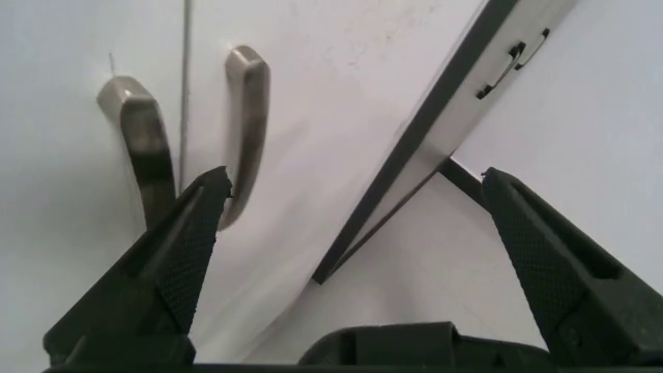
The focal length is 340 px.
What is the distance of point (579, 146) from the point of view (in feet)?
3.183

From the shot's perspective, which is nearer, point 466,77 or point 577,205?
point 466,77

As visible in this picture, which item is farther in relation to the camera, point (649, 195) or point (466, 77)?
point (649, 195)

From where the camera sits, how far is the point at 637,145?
35.24 inches

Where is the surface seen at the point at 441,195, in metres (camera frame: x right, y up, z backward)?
(0.422, -0.017, -1.235)

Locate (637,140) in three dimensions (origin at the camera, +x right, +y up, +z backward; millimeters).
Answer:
(838, 135, -889)

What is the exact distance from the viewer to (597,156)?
37.78 inches

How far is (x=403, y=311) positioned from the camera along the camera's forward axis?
0.897 m

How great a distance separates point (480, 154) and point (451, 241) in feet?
1.035

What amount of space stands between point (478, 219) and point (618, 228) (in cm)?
40.8

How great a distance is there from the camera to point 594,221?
1.051m

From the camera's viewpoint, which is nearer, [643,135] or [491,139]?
[643,135]

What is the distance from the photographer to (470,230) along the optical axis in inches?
46.66

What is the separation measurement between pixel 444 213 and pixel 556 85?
1.670 feet

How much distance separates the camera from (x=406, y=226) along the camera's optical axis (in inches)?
42.31

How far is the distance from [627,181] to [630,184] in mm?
12

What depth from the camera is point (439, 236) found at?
1.111 metres

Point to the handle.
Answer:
(247, 123)
